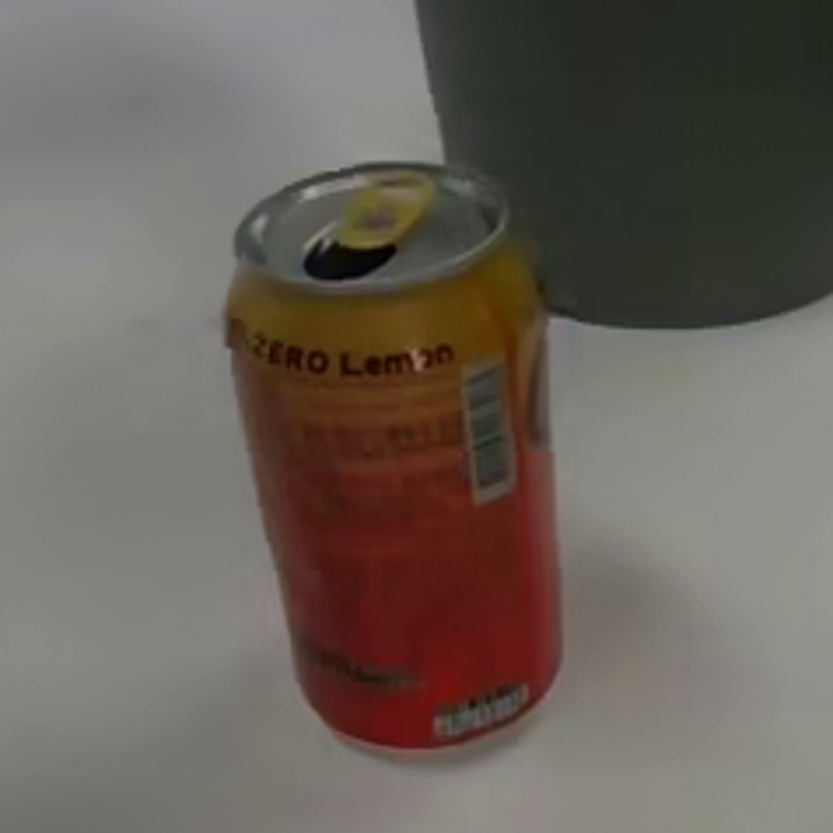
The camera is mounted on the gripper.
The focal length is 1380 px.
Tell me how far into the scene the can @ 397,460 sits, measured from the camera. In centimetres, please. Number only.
26.5
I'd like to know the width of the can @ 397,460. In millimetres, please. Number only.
60
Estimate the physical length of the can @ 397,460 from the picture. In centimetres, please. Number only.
12.7
